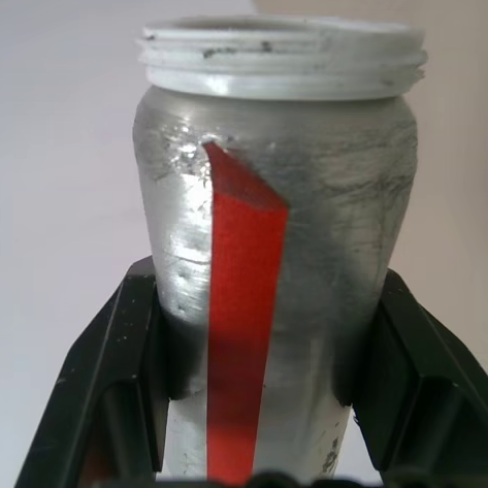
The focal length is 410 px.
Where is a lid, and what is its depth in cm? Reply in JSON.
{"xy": [258, 57], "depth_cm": 5.1}
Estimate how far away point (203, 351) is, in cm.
6.9
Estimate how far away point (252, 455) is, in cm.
7.9
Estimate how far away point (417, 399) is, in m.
0.06
